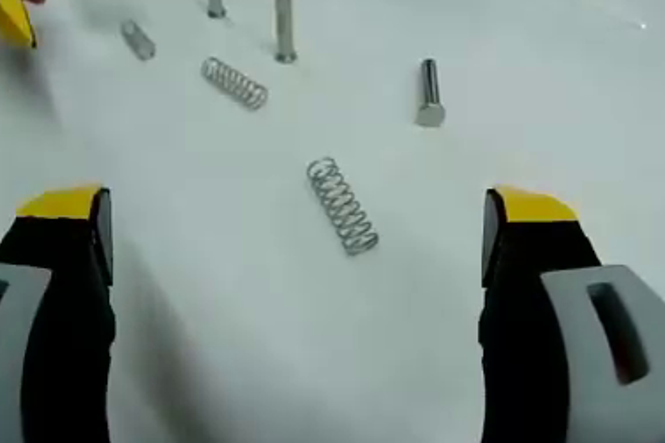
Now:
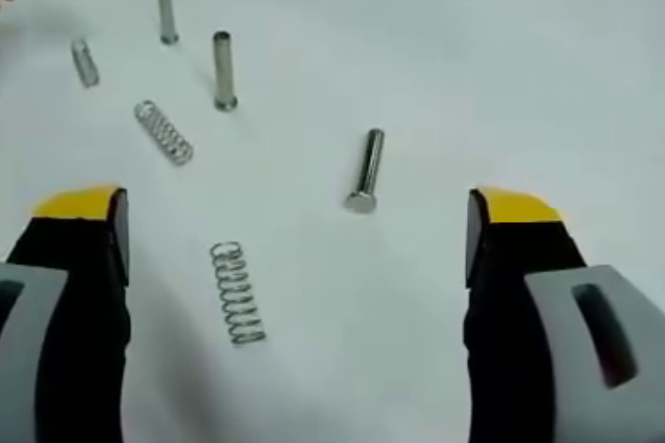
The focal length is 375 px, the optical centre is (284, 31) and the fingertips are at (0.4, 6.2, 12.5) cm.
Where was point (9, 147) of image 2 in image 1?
[71, 119]
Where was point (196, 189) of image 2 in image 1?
[276, 125]
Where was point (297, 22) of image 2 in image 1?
out of view
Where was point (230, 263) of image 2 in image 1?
[329, 177]
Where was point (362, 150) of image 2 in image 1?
[420, 76]
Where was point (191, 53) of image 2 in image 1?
[240, 24]
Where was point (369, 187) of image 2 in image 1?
[436, 101]
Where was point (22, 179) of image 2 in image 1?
[89, 145]
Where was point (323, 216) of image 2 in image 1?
[400, 131]
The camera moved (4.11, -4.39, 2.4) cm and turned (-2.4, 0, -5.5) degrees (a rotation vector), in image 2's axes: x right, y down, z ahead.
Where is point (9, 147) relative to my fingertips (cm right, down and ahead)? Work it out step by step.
Same point in image 1: (71, 119)
Lens distortion: too large to triangulate
Depth by eye ≈ 20.0 cm
Right of the camera ≈ -19.2 cm
Down from the camera ≈ 8.1 cm
Offset = (right, down, depth) − fingertips = (-19.2, 8.1, 20.0) − (0.4, 6.2, 12.5) = (-19.6, 1.9, 7.5) cm
Between the fingers? no
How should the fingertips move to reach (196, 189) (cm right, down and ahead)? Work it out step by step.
Same point in image 1: (276, 125)
Lens distortion: too large to triangulate
Depth by eye ≈ 19.6 cm
Right of the camera ≈ -5.0 cm
Down from the camera ≈ 9.0 cm
Offset = (right, down, depth) − fingertips = (-5.0, 9.0, 19.6) − (0.4, 6.2, 12.5) = (-5.4, 2.8, 7.1) cm
Between the fingers? no
